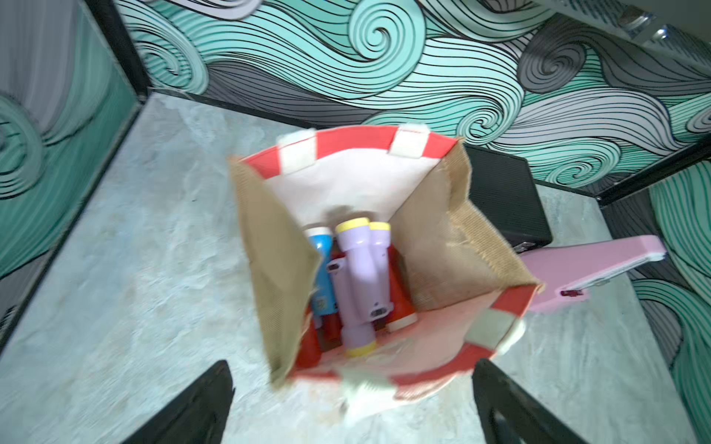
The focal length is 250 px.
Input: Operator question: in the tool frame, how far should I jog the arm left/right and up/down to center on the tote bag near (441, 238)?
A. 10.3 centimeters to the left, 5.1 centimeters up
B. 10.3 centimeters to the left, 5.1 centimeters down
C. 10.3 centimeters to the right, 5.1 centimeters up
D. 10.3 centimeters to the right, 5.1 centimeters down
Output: D.
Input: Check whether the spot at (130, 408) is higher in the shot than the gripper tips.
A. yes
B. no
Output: B.
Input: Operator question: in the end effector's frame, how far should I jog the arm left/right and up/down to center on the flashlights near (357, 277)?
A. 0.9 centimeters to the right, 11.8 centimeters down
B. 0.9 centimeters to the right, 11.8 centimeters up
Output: A.
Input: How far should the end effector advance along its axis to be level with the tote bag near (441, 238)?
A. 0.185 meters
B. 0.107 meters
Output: A.
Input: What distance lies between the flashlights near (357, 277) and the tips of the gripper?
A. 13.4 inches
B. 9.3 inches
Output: B.
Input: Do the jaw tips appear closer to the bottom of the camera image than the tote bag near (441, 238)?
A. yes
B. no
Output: A.
